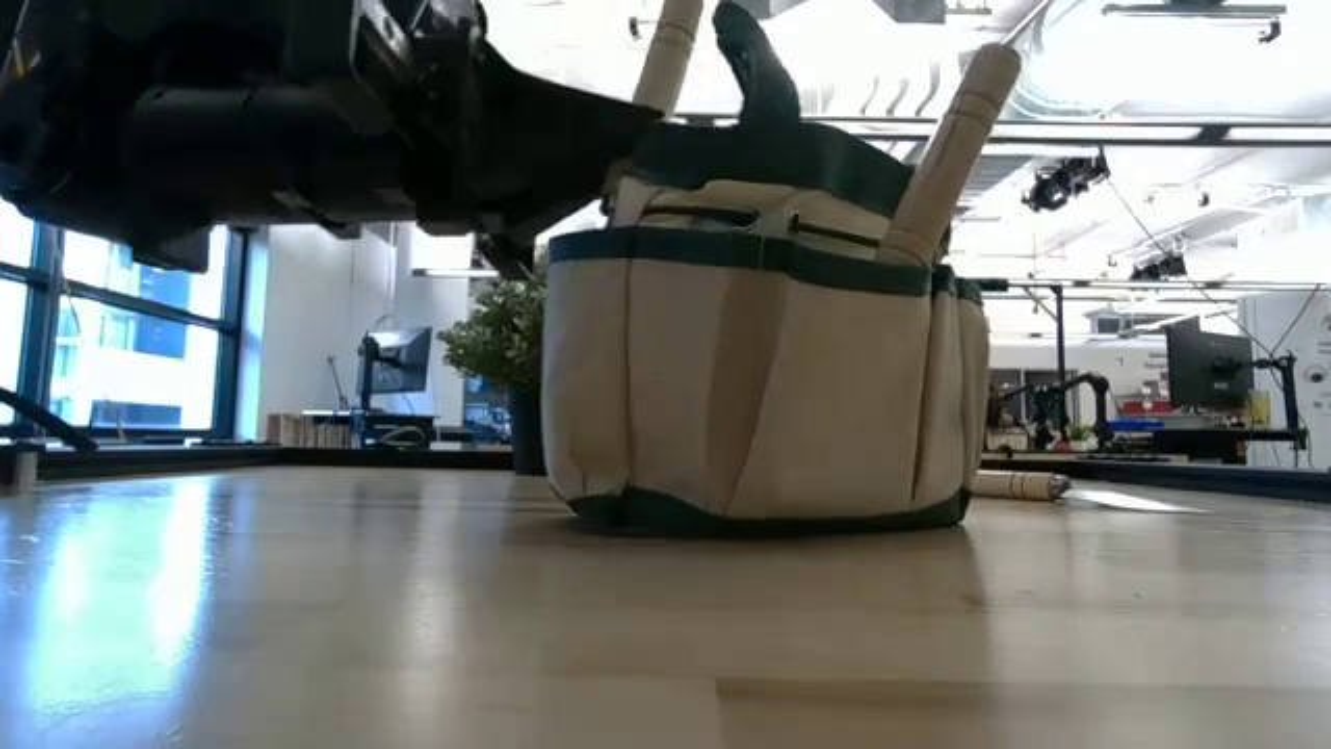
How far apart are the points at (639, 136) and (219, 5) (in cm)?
17.2
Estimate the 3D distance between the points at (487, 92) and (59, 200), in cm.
18.6
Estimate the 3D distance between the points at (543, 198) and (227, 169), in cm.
11.7
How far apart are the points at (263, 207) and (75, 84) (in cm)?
8.3
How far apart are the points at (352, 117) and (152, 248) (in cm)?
13.4
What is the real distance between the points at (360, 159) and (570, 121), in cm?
7.9
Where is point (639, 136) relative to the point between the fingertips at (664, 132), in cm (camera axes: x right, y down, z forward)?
-0.9, 0.6, -1.2
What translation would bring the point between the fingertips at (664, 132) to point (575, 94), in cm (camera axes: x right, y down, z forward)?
-3.3, -0.9, -1.4
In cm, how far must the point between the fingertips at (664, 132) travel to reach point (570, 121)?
3.8
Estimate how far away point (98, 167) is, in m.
0.27
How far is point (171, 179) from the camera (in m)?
0.26
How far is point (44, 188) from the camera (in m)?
0.28
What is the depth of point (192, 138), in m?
0.25
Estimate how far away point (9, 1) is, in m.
0.37
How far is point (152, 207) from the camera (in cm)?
26.7
